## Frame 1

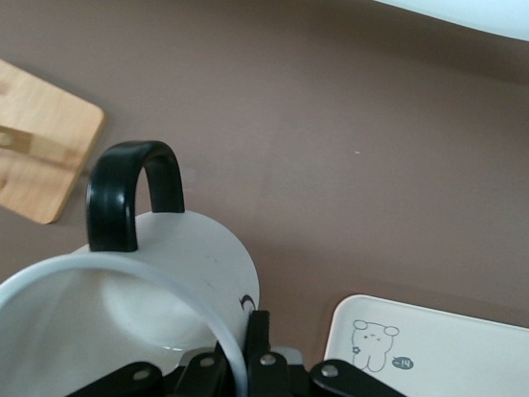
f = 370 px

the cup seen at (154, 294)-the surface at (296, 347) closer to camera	cup seen at (154, 294)
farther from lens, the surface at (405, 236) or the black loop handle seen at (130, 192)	surface at (405, 236)
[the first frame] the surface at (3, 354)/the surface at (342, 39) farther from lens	surface at (342, 39)
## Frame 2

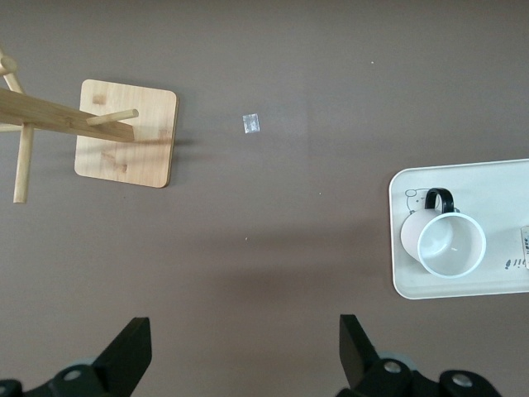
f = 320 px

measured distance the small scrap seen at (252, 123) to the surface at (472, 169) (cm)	36.8
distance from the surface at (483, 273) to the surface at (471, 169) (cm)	17.7
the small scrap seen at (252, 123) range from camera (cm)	52.9
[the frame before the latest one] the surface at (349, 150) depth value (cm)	47.2
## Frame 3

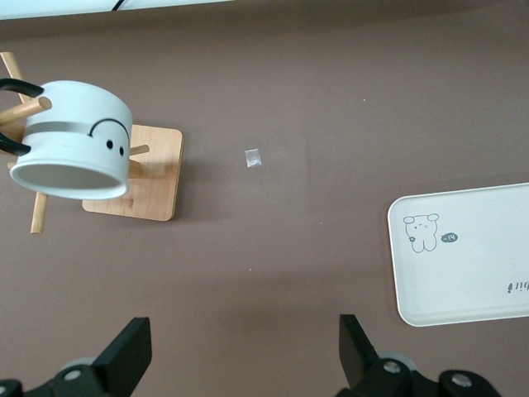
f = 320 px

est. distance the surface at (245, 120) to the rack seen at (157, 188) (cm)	19.5
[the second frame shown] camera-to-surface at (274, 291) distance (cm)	55.3
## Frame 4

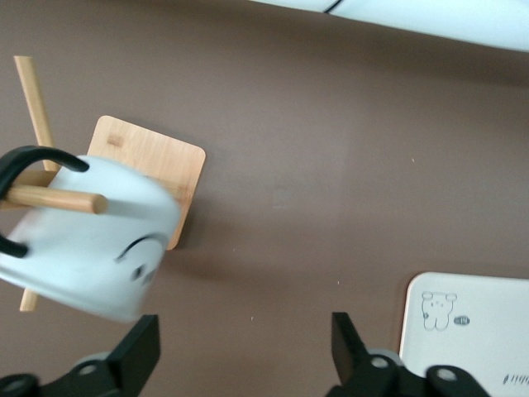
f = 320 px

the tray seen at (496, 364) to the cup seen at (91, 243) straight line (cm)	64.6
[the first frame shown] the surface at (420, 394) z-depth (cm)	47.4
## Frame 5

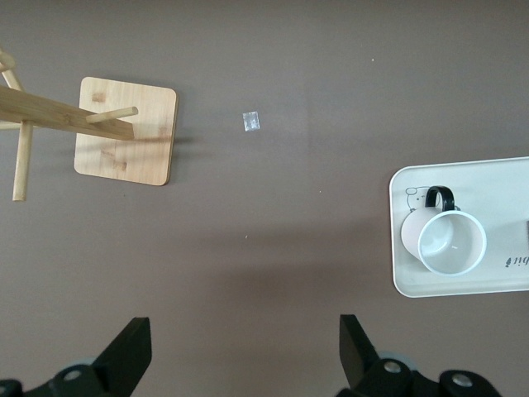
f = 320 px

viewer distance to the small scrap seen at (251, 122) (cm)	52.7
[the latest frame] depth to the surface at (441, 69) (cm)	50.5
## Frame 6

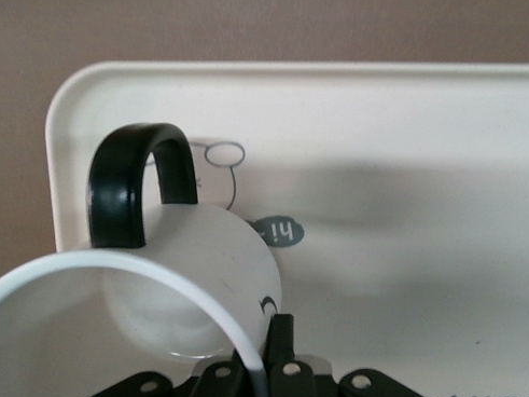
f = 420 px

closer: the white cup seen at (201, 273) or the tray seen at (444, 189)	white cup
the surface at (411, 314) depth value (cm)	20.8
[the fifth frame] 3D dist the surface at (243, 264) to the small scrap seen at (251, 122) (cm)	24.2
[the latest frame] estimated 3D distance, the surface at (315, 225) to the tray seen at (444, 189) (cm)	6.4
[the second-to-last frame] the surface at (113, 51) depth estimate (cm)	52.7
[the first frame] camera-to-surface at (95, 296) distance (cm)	18.3
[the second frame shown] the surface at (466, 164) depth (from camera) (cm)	51.8
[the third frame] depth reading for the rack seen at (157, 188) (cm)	55.6
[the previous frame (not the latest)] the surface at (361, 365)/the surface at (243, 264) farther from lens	surface at (243, 264)
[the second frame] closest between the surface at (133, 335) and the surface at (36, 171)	surface at (133, 335)
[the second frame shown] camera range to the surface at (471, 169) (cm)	51.8
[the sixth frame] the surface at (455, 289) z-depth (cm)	20.3
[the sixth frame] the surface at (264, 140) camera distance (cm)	19.8
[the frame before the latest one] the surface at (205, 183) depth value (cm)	54.1
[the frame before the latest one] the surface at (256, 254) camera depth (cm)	54.8
